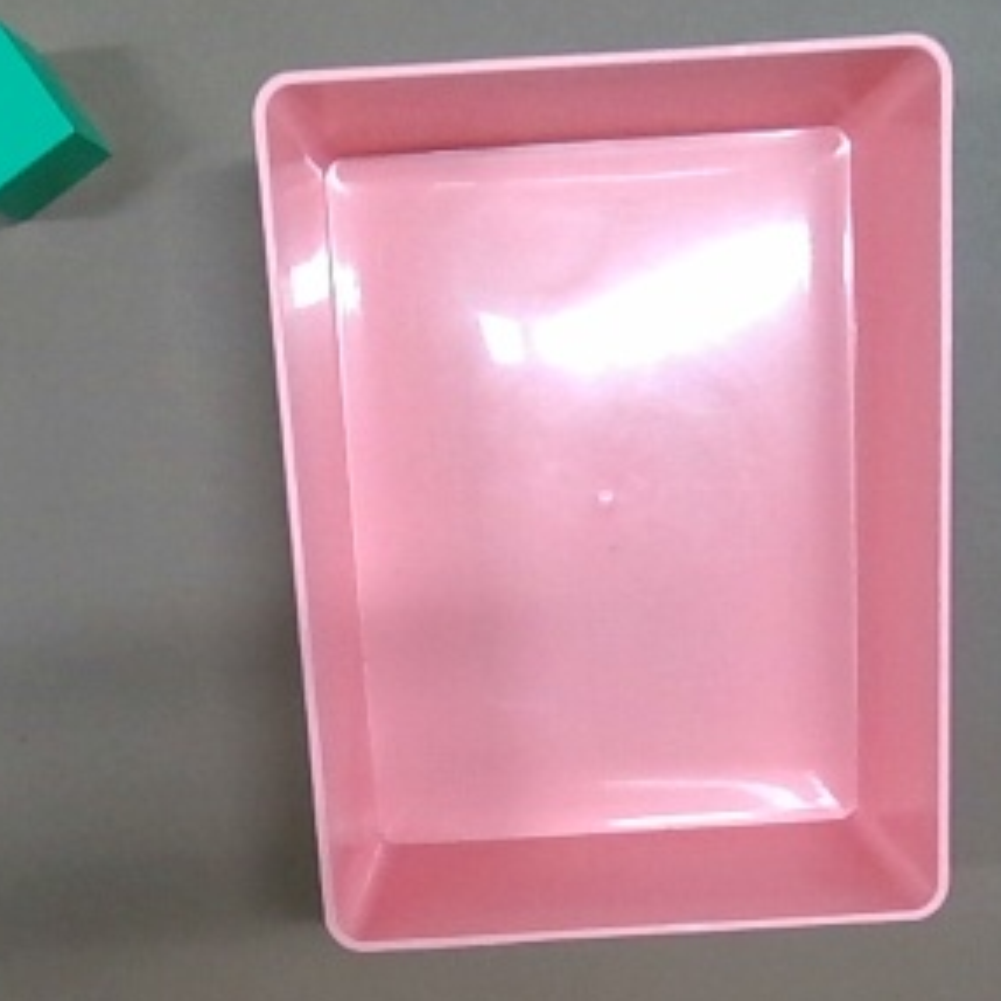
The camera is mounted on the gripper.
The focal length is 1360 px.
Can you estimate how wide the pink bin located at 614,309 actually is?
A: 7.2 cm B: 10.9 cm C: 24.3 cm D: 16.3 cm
C
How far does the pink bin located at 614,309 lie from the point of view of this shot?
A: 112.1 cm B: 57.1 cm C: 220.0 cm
B
